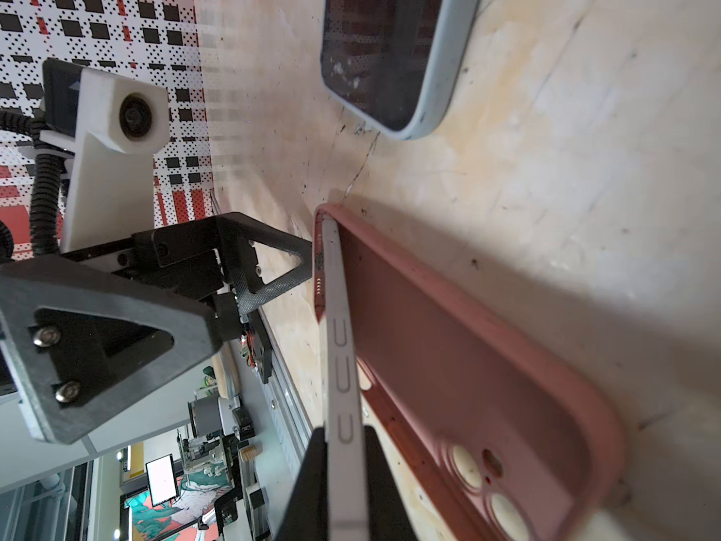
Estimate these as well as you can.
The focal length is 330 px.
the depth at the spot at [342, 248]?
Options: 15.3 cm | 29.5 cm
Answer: 15.3 cm
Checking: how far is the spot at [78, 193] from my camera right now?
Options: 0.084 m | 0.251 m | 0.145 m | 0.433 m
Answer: 0.145 m
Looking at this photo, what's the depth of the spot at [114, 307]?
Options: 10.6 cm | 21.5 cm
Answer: 10.6 cm
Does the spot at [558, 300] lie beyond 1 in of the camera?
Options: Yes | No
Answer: Yes
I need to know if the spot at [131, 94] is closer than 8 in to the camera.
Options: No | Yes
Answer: Yes
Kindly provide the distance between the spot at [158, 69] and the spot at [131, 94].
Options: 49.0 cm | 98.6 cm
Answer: 49.0 cm
